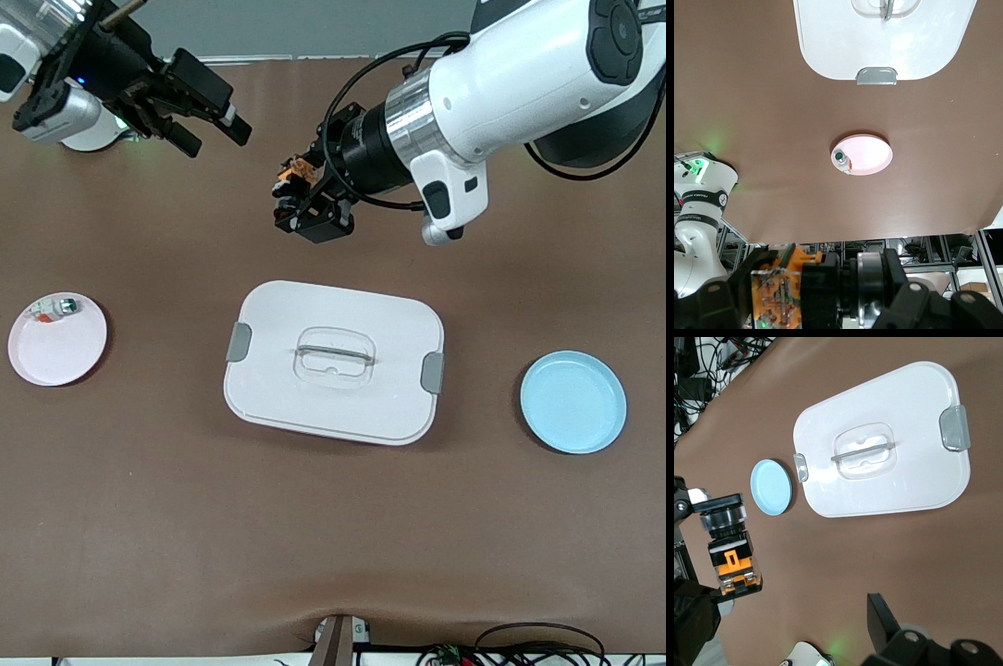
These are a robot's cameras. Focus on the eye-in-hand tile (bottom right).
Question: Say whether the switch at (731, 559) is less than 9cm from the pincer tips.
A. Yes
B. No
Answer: A. Yes

